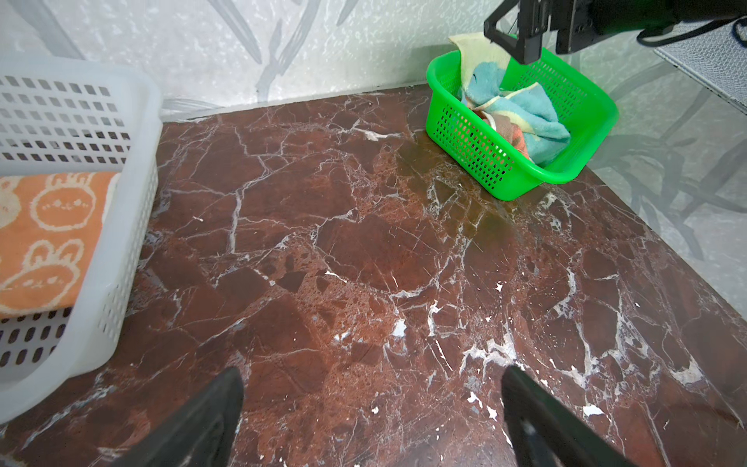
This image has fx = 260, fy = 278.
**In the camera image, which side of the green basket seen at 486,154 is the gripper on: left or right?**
left

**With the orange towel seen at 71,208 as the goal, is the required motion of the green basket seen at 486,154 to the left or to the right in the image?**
left

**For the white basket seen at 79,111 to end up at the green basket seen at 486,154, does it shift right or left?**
right

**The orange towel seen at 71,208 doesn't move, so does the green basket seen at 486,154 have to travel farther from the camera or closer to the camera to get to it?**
closer

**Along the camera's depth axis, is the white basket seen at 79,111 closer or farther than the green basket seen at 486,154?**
closer

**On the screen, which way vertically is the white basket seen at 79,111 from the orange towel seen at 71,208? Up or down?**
up

